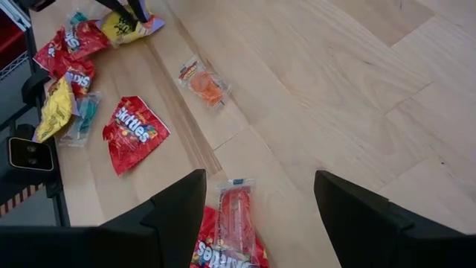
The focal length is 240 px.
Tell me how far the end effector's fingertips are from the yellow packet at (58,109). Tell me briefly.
Around 0.314 metres, I'd say.
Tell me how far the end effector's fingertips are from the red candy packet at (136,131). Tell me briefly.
Around 0.199 metres, I'd say.
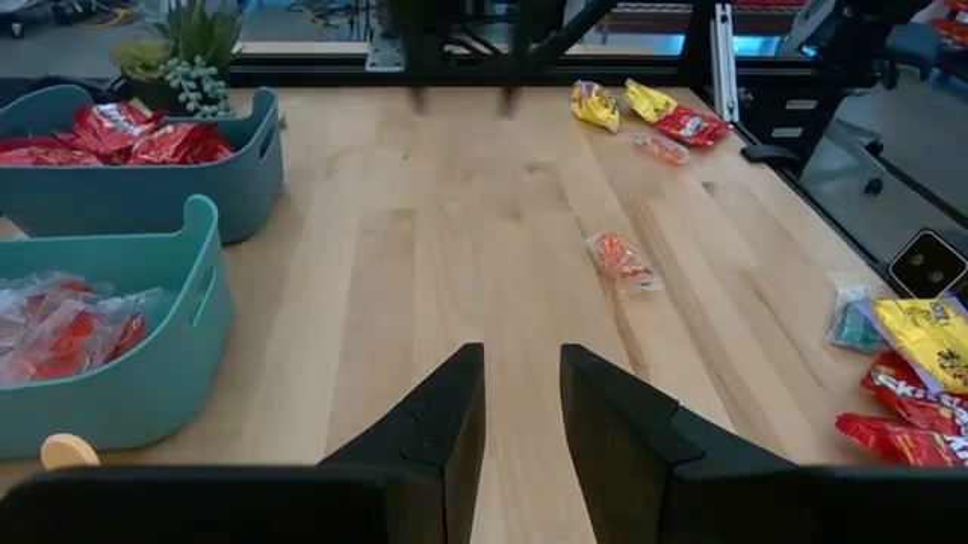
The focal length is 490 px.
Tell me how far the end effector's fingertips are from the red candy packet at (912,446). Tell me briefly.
Around 0.253 metres, I'd say.
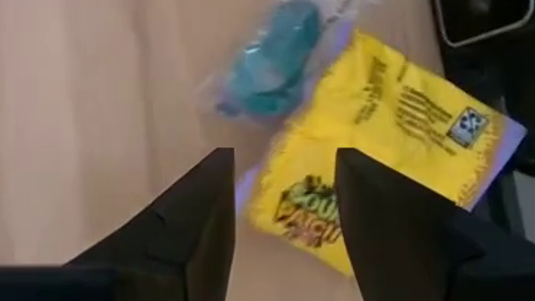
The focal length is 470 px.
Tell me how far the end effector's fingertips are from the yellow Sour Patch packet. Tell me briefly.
Around 0.055 metres, I'd say.
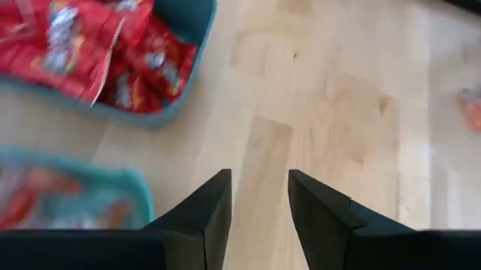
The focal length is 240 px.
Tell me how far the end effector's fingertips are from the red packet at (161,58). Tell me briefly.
Around 0.170 metres, I'd say.
